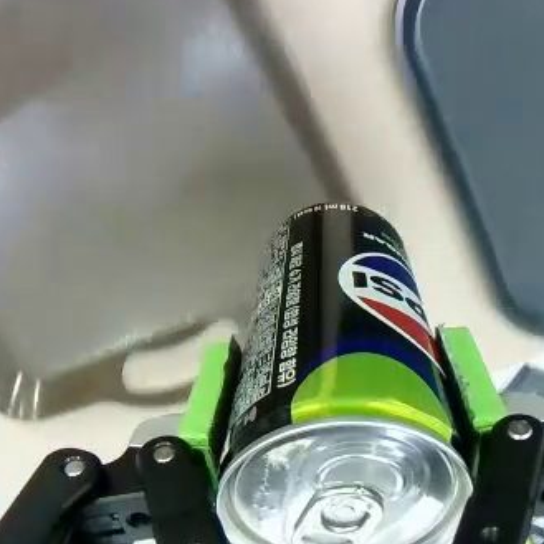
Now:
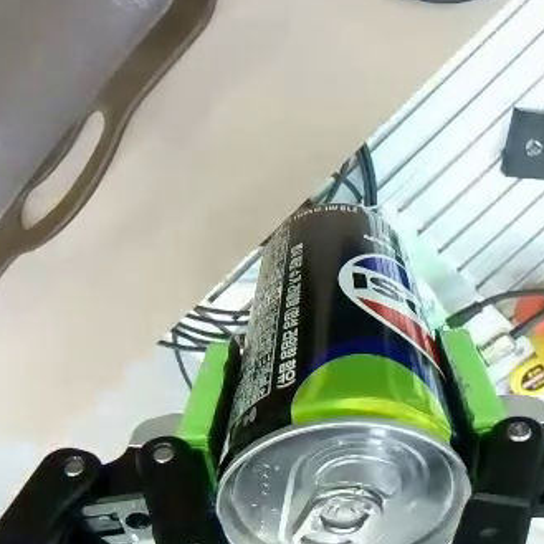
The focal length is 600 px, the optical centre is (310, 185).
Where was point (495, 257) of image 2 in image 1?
hidden
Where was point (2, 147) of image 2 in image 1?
[125, 310]
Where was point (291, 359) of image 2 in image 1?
on the gripper
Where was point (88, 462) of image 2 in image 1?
on the gripper
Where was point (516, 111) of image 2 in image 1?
[524, 367]
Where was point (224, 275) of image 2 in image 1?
hidden
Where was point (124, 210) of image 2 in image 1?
hidden
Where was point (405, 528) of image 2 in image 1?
moved
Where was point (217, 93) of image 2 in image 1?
hidden
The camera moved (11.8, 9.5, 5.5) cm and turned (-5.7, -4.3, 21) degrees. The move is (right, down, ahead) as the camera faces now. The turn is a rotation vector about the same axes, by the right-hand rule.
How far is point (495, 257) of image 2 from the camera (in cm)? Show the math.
Match in image 1: hidden, so can't triangulate
Estimated depth ≈ 55.2 cm
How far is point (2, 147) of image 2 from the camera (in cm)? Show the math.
Match in image 1: (125, 310)
Lens distortion: too large to triangulate
Estimated depth ≈ 31.4 cm
